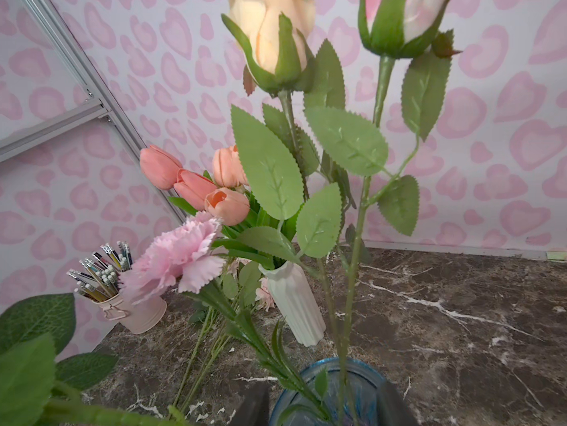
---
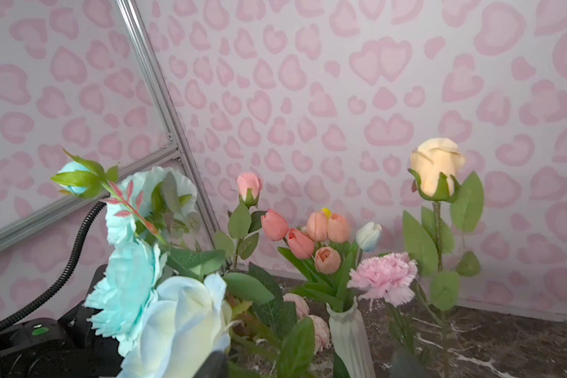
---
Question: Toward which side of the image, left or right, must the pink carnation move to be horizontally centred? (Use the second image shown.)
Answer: left

